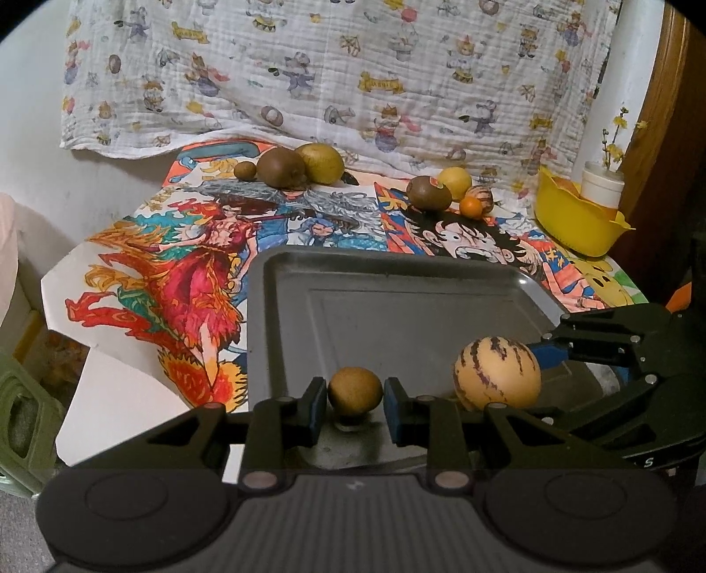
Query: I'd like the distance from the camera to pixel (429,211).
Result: 43.7 cm
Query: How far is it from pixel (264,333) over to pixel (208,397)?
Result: 5.1 cm
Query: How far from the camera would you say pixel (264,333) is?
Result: 18.6 cm
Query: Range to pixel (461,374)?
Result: 17.3 cm
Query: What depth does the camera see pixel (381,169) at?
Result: 49.6 cm
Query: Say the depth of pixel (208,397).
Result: 16.5 cm
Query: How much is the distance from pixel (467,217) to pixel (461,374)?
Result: 35.2 cm
